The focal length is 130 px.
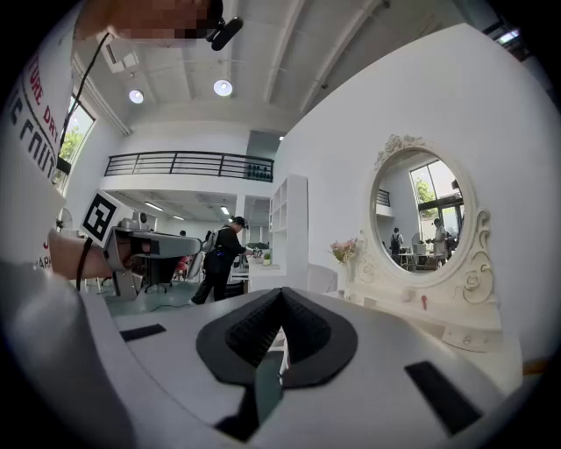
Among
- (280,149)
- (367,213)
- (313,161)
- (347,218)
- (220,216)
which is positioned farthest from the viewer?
(220,216)

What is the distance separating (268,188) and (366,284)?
3.430m

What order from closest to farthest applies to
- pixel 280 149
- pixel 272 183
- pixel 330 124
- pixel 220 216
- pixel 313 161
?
pixel 330 124 < pixel 313 161 < pixel 280 149 < pixel 272 183 < pixel 220 216

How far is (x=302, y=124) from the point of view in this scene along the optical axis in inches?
70.89

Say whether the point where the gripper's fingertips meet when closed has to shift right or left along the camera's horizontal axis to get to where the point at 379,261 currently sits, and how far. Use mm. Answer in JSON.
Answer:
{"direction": "right", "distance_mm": 514}

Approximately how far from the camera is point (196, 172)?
10.717ft

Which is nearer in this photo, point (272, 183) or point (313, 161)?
point (313, 161)

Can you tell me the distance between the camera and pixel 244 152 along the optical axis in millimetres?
3815

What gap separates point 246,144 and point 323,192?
382.1cm

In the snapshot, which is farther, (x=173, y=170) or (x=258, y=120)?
(x=258, y=120)

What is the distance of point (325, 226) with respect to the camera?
1159 mm

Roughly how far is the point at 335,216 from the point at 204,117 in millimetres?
5210

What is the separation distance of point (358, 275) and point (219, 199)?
4137 millimetres

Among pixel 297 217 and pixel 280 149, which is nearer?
pixel 297 217

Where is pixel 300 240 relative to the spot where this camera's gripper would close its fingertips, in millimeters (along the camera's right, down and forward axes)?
(214, 133, 1336)

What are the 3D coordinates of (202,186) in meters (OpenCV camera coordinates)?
(-2.176, -1.042, 3.290)

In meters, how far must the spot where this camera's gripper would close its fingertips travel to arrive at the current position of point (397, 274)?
0.676

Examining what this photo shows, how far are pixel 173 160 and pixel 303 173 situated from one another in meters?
3.938

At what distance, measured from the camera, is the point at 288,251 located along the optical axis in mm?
1394

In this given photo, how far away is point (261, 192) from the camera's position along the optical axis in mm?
3625

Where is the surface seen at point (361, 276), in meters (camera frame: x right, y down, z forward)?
(0.474, 0.313, 0.686)

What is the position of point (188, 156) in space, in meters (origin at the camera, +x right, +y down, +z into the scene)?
(-2.746, -2.001, 3.216)

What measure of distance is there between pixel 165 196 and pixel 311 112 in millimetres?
4808

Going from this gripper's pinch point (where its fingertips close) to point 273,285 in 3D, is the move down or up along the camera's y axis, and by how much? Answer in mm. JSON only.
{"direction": "down", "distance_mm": 591}

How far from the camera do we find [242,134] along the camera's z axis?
152.39 inches

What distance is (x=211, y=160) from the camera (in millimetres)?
3431

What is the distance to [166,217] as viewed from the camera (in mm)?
4976
